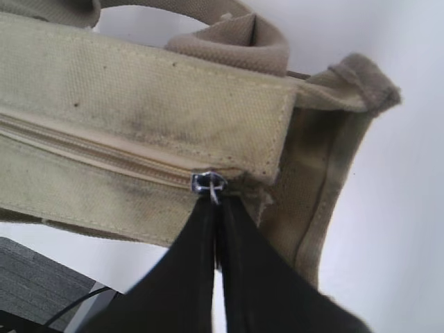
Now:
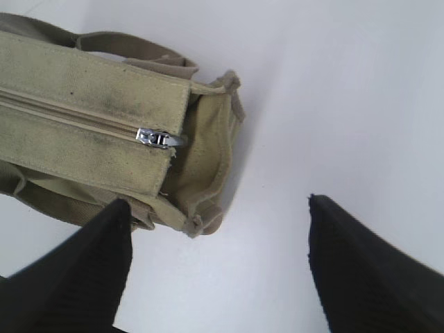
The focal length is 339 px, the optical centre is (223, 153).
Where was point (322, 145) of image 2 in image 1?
[417, 127]
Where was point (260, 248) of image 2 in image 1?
[327, 256]
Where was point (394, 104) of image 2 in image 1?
out of view
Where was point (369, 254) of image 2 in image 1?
on the gripper
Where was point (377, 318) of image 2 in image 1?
on the gripper
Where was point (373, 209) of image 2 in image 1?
out of view
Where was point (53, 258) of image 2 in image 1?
on the gripper
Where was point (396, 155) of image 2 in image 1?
out of view
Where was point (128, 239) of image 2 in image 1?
on the gripper
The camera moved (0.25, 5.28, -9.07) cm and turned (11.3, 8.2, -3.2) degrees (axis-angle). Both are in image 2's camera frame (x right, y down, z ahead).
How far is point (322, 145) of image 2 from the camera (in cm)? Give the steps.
In image 1: (417, 127)
Lens distortion: small
Corrected for the turn = (417, 127) rotated by (-11.3, -8.2, 3.2) degrees = (357, 203)
Disparity in y = 203 - 145 = 58 px
Pixels from centre = 203 - 153 = 50 px
Depth = (focal length * move down - pixels from centre * move ahead) / disparity = (339 * 5.28 - 50 * (-9.07)) / 58 = (1789.92 - (-453.5)) / 58 = 2243.42 / 58 = 38.7 cm
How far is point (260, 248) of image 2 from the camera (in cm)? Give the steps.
In image 1: (327, 256)
Lens distortion: small
Corrected for the turn = (327, 256) rotated by (-11.3, -8.2, 3.2) degrees = (274, 335)
Disparity in y = 335 - 248 = 87 px
Pixels from centre = 335 - 153 = 182 px
Depth = (focal length * move down - pixels from centre * move ahead) / disparity = (339 * 5.28 - 182 * (-9.07)) / 87 = (1789.92 - (-1650.74)) / 87 = 3440.66 / 87 = 39.5 cm
